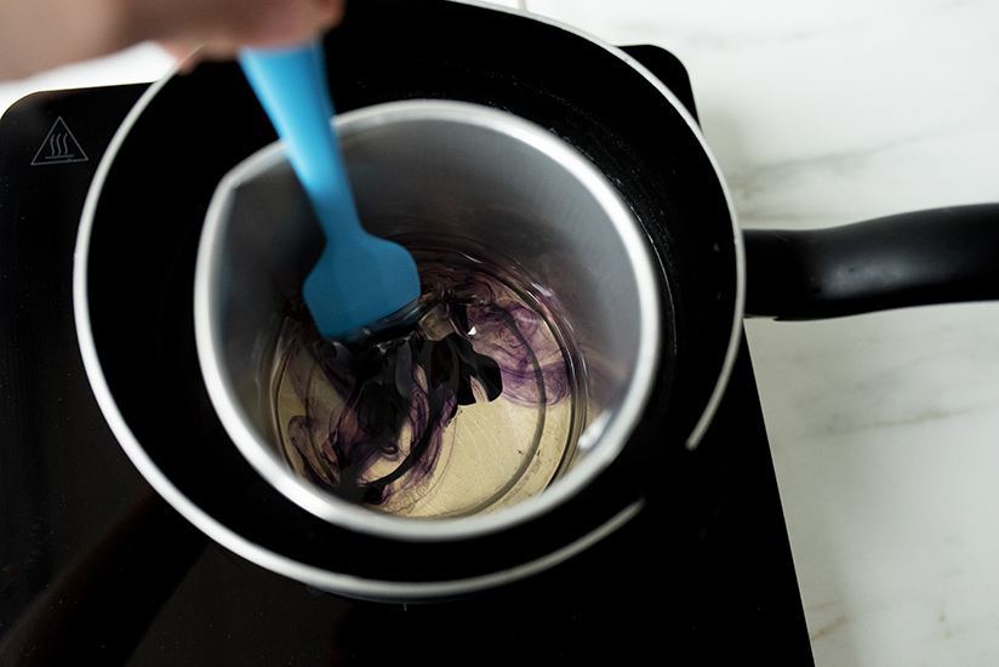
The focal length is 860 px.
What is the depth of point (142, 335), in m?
0.273
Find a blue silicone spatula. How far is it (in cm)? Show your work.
Location: (321, 172)
Edges: (278, 49), (372, 323)
Size in the image = √((372 − 278)² + (323 − 49)²) = 290 px
Actual size ≈ 9.8 cm
Distance = focal length × actual size / size in the image = 860 × 9.8 / 290 = 29.1 cm
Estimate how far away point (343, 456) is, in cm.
33.5
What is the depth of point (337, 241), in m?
0.305
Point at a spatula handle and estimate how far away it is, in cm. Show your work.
Location: (304, 125)
Edges: (275, 50), (346, 232)
Size in the image = √((346 − 275)² + (232 − 50)²) = 195 px
Actual size ≈ 5.7 cm
Distance = focal length × actual size / size in the image = 860 × 5.7 / 195 = 25.1 cm
